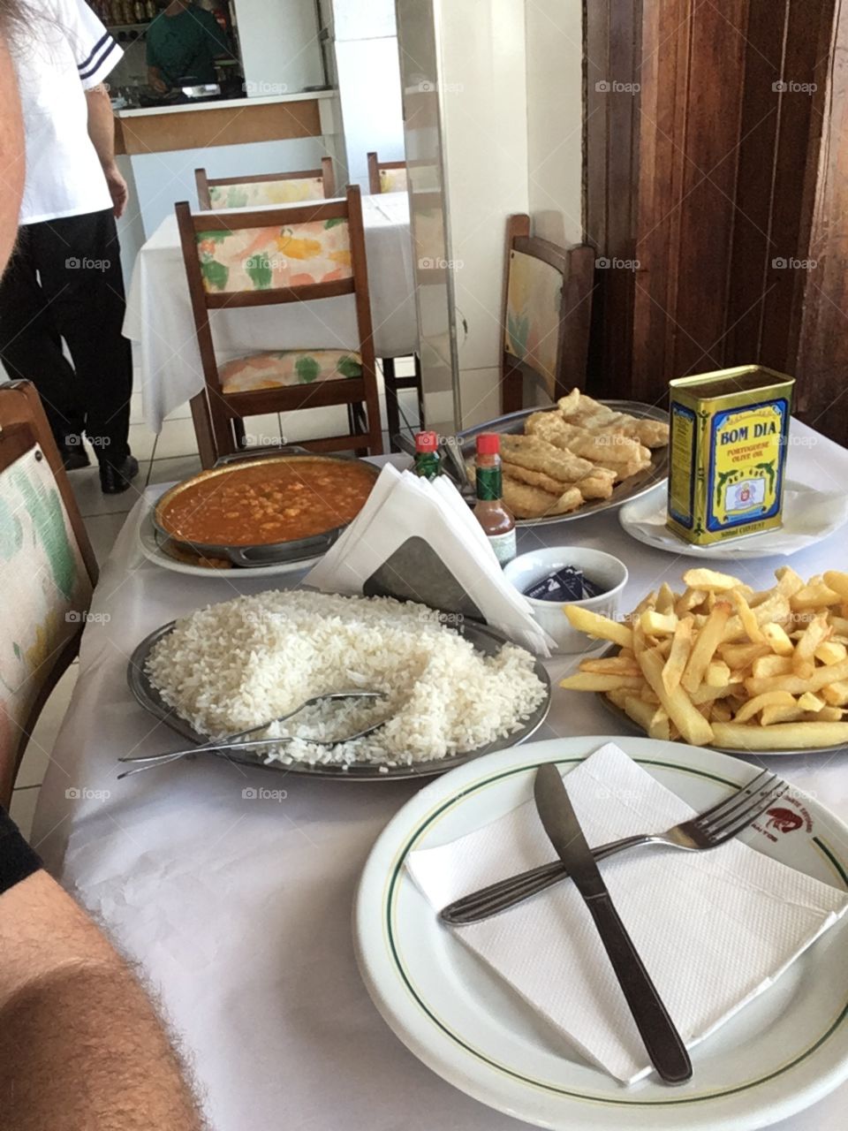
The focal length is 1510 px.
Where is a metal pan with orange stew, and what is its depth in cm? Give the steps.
Location: (266, 507)
Endpoints: (155, 525), (372, 487)
Size in the image = √((372 − 155)² + (525 − 487)²) = 220 px
True size ≈ 19.7 cm
Distance = focal length × true size ÷ size in the image = 1510 × 19.7 ÷ 220 = 135.2 cm
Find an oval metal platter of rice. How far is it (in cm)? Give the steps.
Location: (342, 655)
Endpoints: (128, 669), (548, 699)
Size in the image = √((548 − 128)² + (699 − 669)²) = 421 px
True size ≈ 27.3 cm
Distance = focal length × true size ÷ size in the image = 1510 × 27.3 ÷ 421 = 97.9 cm
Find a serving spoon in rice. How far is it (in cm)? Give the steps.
Location: (255, 742)
Endpoints: (117, 776), (384, 697)
Size in the image = √((384 − 117)² + (776 − 697)²) = 278 px
True size ≈ 17.2 cm
Distance = focal length × true size ÷ size in the image = 1510 × 17.2 ÷ 278 = 93.4 cm
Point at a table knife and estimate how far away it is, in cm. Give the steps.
Location: (610, 928)
Endpoints: (538, 770), (681, 1081)
Size in the image = √((681 − 538)² + (1081 − 770)²) = 342 px
True size ≈ 18.1 cm
Distance = focal length × true size ÷ size in the image = 1510 × 18.1 ÷ 342 = 79.9 cm
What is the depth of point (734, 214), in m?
1.732
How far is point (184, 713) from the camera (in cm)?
97.7
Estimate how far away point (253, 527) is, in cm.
130.8
